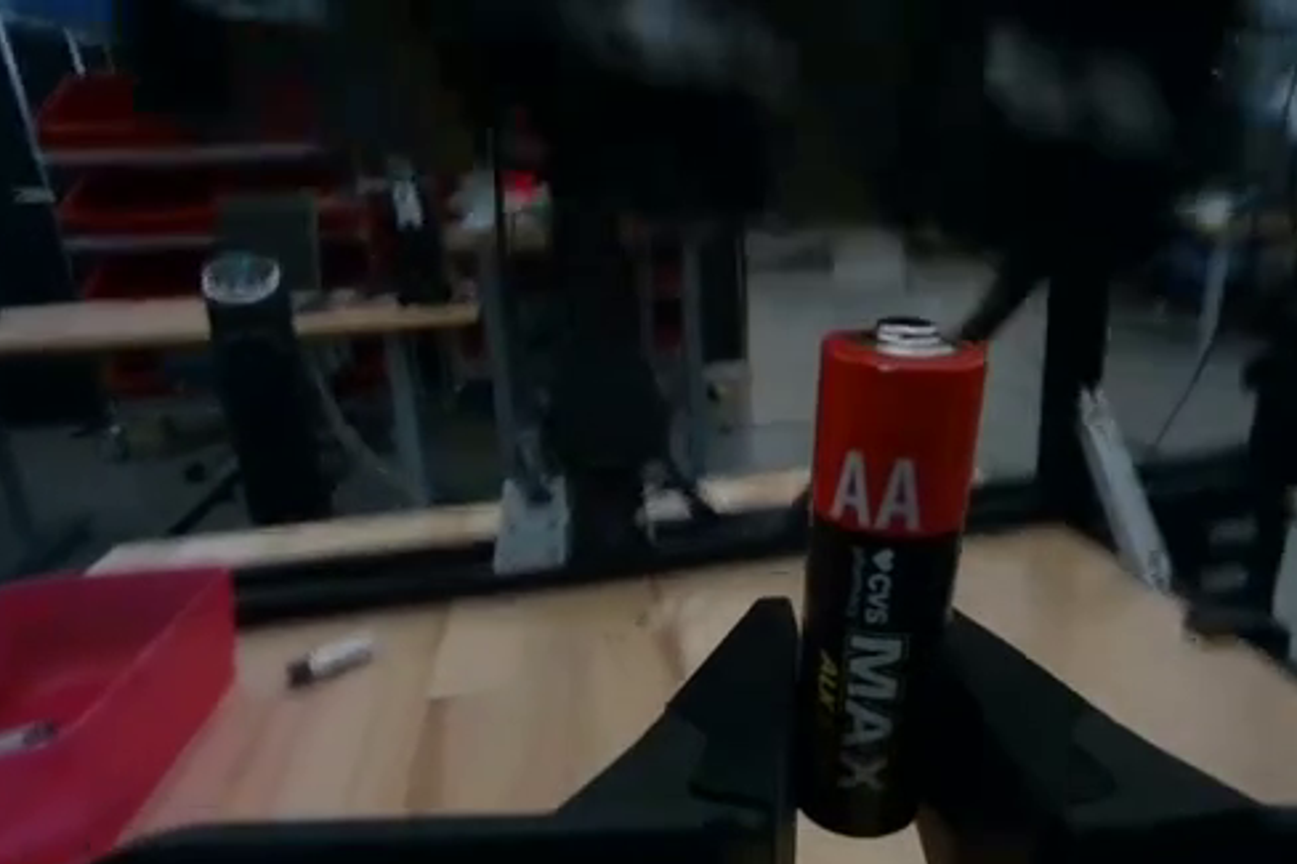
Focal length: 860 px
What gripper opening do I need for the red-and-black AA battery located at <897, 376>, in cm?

1.4 centimeters

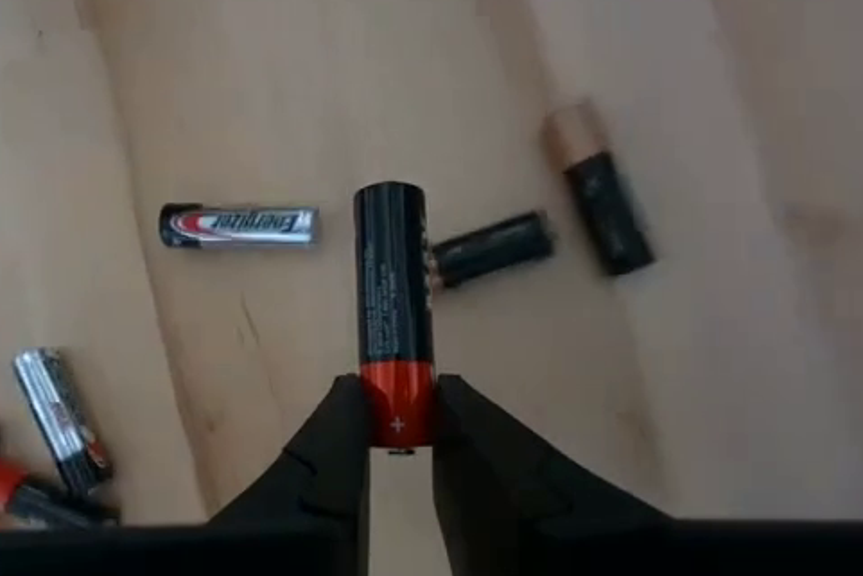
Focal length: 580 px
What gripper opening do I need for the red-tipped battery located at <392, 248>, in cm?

1.3 centimeters

